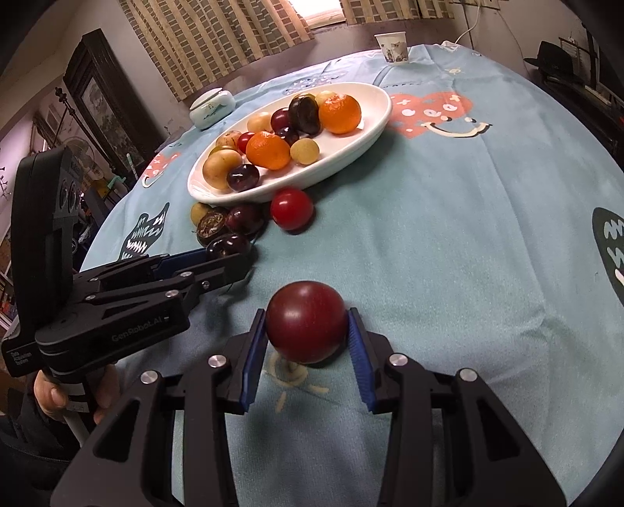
Query: First claim: the orange-yellow fruit seen at (341, 111) is nearer the camera than the round dark red fruit seen at (306, 314). Second claim: the round dark red fruit seen at (306, 314) is nearer the camera than the orange-yellow fruit seen at (341, 111). Which is true, the second claim or the first claim?
Result: The second claim.
Query: If a printer prints this photo starting from its top edge, which of the orange-yellow fruit seen at (341, 111) or the round dark red fruit seen at (306, 314) gets printed first?
Result: The orange-yellow fruit.
Query: If x increases rightward in the image, is the image x of the orange-yellow fruit seen at (341, 111) minus the image x of the tan round fruit seen at (219, 162) positive or negative?
Result: Positive.
